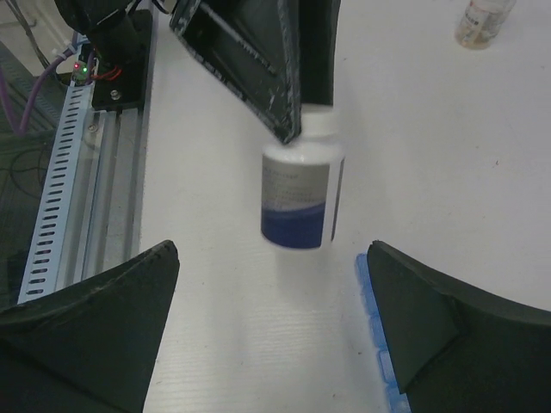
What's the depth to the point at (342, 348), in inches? Roughly 12.1 in.
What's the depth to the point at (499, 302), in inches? Roughly 3.1 in.
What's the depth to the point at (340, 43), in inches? Roughly 18.8 in.
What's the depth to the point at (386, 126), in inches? Roughly 16.1 in.
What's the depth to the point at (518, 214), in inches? Roughly 13.8 in.
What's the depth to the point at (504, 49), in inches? Roughly 17.9 in.
